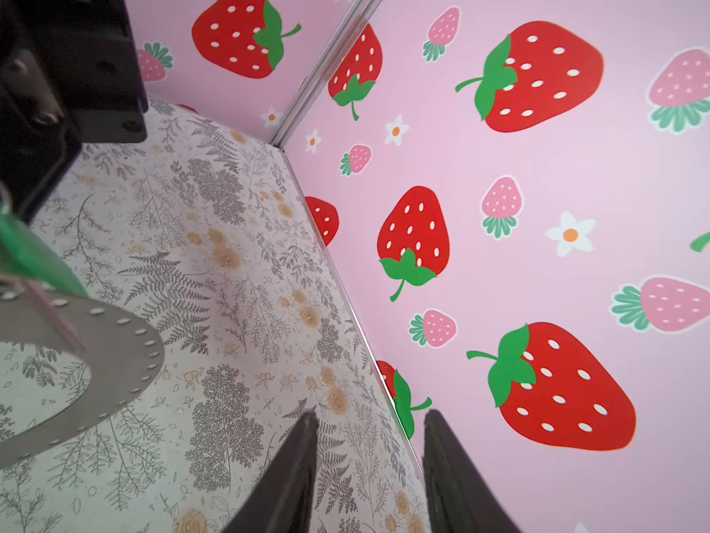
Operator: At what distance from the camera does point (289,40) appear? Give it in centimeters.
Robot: 69.3 centimeters.
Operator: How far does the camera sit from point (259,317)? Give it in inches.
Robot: 19.4 inches.
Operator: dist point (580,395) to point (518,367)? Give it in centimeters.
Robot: 8.4 centimeters.
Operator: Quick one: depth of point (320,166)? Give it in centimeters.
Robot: 78.3 centimeters.
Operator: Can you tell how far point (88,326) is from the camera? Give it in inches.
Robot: 4.2 inches.
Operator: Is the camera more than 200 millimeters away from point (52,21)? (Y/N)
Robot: N.
